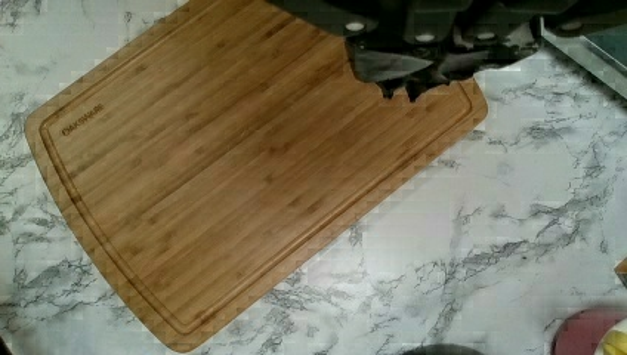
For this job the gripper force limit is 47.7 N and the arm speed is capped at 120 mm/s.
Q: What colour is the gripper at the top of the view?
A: The gripper is black.
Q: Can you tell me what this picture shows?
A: A wooden cutting board lies at an angle on a marble-patterned surface, with a dark gripper reaching in from the top and parts of a few other items at the right and bottom edges.
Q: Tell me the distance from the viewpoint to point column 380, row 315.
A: The camera is 44.7 cm from point column 380, row 315.
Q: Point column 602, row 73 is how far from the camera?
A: Looks like 46.1 cm.
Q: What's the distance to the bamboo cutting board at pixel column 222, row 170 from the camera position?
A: The depth is 46.0 cm.
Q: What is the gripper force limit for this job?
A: The gripper force limit is 47.7 N.
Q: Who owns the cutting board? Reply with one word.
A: Unknown
